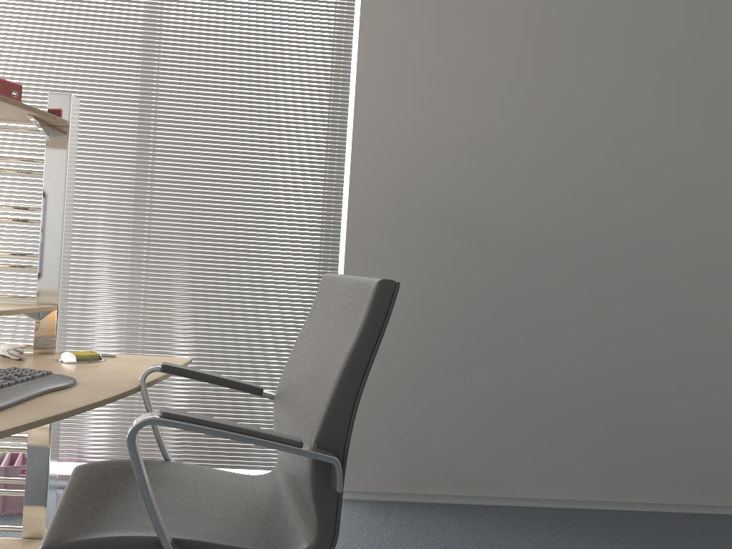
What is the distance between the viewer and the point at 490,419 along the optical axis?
3000 mm

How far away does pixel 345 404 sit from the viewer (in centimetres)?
127

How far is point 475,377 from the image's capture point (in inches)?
118

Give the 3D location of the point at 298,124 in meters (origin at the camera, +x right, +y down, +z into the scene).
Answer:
(-0.32, -0.71, 2.99)

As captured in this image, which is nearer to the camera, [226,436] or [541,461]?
[226,436]

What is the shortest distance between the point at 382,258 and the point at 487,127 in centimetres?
79

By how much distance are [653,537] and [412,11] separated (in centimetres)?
257

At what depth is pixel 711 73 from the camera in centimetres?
306

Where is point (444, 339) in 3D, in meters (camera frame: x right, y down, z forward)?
(0.37, 0.31, 2.98)

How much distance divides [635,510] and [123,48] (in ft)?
10.6

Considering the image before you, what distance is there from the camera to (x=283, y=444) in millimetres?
1190

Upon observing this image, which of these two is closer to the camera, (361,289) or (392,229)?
(361,289)

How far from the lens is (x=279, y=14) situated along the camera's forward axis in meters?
2.98

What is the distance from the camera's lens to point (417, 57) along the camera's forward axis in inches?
117

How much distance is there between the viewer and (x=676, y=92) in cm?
305

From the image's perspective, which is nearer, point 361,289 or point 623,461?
point 361,289

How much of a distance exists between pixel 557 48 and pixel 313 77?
116 centimetres

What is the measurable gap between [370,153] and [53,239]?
57.0 inches

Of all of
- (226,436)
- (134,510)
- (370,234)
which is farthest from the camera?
(370,234)

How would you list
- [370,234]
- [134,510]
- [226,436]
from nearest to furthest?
1. [226,436]
2. [134,510]
3. [370,234]

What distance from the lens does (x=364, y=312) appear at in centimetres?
130

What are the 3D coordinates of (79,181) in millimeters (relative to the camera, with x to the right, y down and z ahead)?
(-1324, -428, 2932)

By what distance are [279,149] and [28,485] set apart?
5.67 ft
